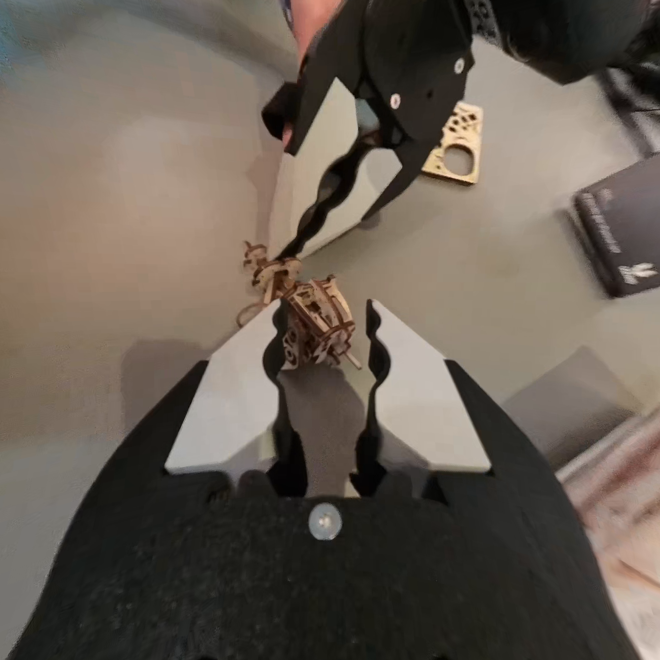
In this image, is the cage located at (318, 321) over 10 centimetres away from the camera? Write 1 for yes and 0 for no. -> 1
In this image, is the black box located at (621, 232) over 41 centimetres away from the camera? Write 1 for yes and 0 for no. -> 0
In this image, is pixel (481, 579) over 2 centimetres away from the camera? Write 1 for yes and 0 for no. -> 1
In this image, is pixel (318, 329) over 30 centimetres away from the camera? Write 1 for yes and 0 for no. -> 0
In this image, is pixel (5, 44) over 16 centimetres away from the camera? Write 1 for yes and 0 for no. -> 1
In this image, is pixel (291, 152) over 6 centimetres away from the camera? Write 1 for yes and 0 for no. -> 1
